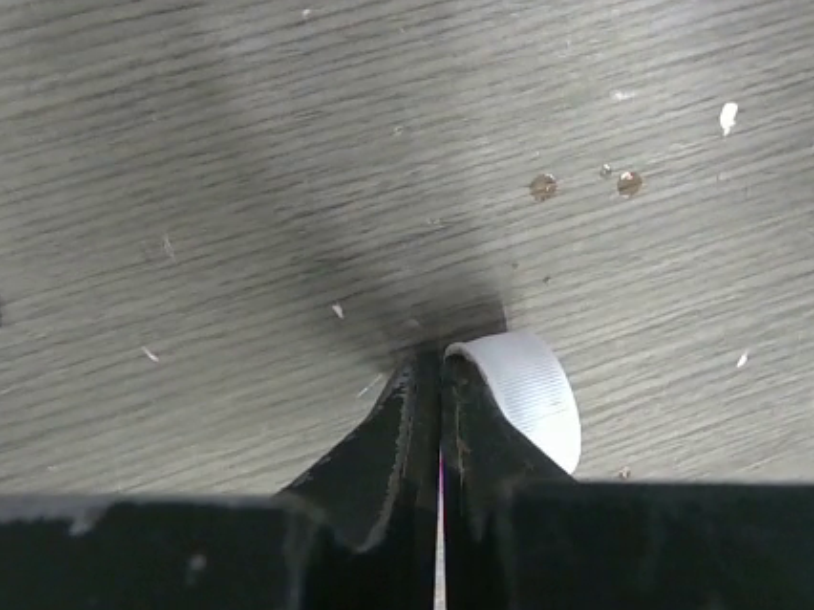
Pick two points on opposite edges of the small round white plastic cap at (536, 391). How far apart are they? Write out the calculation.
Real size ≈ 2.6 cm
Opposite edges: (485, 337), (580, 438)
Size in pixels = √((580 - 485)² + (438 - 337)²) = 139 px
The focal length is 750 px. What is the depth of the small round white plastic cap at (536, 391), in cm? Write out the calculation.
Depth = focal length · real size / size in pixels = 750 · 2.6 / 139 = 14.0 cm
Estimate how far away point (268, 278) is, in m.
0.133
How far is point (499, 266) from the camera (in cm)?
14.3
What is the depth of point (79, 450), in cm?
14.3
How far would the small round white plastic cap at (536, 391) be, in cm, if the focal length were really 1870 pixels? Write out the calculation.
Depth = focal length · real size / size in pixels = 1870 · 2.6 / 139 = 35.0 cm
